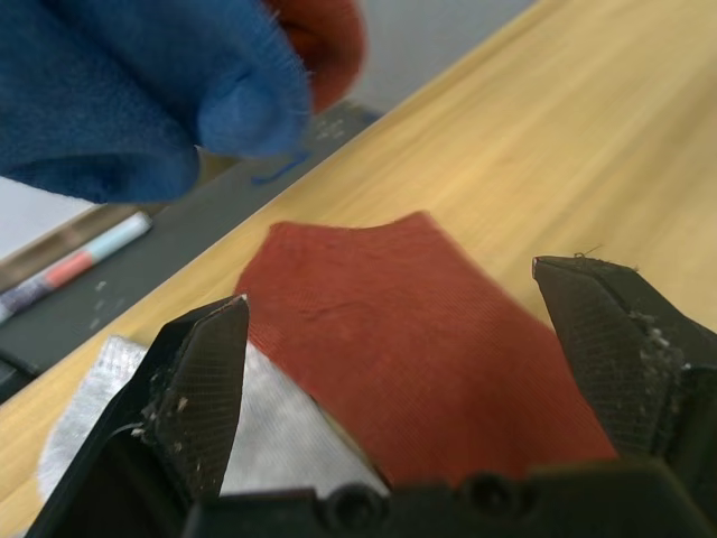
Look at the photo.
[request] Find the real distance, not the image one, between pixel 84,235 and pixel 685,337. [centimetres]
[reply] about 112.4 centimetres
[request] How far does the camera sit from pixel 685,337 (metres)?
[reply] about 0.065 metres
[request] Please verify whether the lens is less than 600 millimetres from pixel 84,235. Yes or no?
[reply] no
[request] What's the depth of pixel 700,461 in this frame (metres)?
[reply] about 0.061 metres
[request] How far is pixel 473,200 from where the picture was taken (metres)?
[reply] about 0.211 metres
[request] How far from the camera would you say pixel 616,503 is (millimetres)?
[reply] about 50 millimetres
